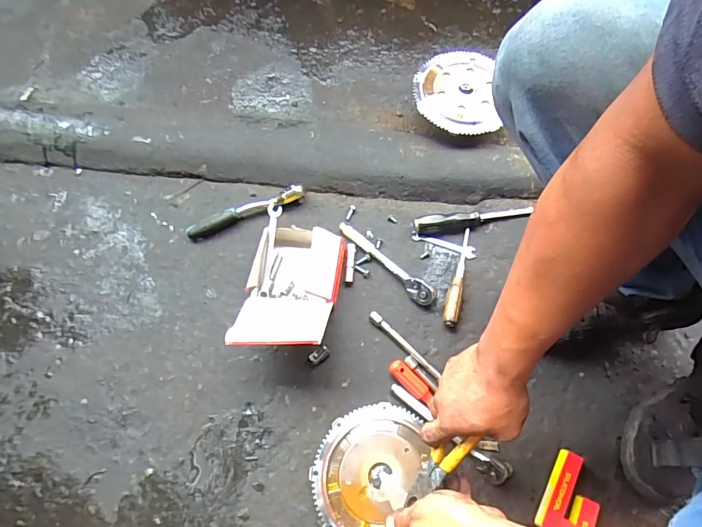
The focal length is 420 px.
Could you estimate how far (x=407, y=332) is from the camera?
2.188ft

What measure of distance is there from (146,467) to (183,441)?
0.187 ft

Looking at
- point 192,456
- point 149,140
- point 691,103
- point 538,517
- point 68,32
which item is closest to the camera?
point 691,103

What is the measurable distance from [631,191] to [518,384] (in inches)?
8.41

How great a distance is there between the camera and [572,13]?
0.296 metres

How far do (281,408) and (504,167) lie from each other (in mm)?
532

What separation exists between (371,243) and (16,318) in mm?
572

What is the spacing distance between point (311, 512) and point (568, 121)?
22.58 inches

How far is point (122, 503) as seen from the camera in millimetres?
613

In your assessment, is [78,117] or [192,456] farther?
[78,117]

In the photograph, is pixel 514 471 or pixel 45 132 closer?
pixel 514 471

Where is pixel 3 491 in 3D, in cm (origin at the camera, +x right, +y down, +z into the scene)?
(-47.6, 31.5, 63.1)

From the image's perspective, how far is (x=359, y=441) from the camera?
1.954 feet

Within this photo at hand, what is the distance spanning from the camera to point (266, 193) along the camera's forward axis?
75.8 cm

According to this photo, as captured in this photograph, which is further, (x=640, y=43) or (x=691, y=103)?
(x=640, y=43)

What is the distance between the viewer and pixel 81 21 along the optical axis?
928mm

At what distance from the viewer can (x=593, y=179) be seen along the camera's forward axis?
26.3 centimetres

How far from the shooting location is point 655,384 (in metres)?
0.618

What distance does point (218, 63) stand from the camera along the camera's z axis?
2.856 ft

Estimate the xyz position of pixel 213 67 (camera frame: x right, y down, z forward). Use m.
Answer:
(-0.269, -0.389, 0.871)

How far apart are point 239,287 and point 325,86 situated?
431 millimetres

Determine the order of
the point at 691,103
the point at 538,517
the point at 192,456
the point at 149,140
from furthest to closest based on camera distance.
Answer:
1. the point at 149,140
2. the point at 192,456
3. the point at 538,517
4. the point at 691,103

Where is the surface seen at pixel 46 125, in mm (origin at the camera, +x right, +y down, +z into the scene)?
(-538, -247, 810)
